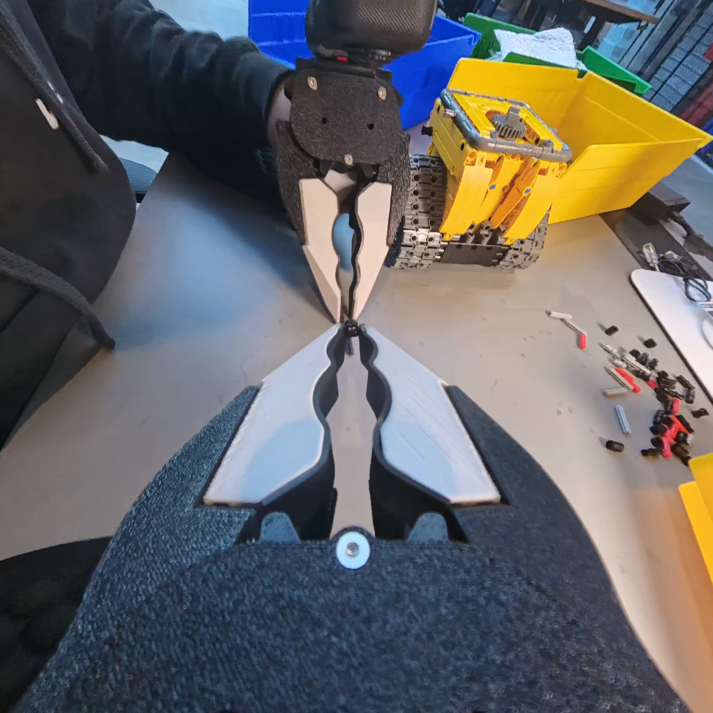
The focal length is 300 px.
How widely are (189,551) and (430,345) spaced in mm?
223

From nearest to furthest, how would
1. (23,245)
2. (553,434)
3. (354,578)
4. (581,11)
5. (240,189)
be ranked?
(354,578) < (23,245) < (553,434) < (240,189) < (581,11)

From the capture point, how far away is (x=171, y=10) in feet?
8.150

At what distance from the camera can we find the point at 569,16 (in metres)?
2.585

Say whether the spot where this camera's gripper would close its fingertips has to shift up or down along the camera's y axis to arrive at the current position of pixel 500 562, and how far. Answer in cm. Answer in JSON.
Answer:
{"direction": "down", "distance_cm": 4.9}

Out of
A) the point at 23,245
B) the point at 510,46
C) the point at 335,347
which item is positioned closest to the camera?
the point at 335,347

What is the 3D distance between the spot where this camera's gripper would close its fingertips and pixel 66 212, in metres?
0.208

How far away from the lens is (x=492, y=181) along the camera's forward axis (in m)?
0.231

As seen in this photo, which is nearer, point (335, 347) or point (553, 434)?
point (335, 347)

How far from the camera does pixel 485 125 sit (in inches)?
8.78

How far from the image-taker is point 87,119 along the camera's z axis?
0.292 m

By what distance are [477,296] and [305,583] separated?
0.297 metres

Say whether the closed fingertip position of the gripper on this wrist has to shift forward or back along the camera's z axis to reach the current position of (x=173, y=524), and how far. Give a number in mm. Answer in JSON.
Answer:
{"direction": "back", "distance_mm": 94}

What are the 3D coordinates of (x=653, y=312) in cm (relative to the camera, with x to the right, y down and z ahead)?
(33.4, -5.0, 33.7)

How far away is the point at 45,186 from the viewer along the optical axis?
0.180 meters

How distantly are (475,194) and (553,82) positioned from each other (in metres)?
0.411

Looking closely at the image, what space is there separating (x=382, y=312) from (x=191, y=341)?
0.152m

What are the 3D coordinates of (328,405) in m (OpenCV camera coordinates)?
(-0.010, 0.017, 0.106)

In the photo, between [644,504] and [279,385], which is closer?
[279,385]

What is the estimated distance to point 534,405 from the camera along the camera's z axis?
239 millimetres

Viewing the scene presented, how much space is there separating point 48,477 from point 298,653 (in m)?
0.194

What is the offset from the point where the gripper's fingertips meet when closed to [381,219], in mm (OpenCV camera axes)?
(18, -85, 64)

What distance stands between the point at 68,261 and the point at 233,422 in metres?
0.202

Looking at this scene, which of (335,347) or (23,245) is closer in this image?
(335,347)

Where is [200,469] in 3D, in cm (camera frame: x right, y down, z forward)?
(-3.6, 2.6, 6.9)

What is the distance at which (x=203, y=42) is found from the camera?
0.803 feet

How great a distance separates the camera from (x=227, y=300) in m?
0.238
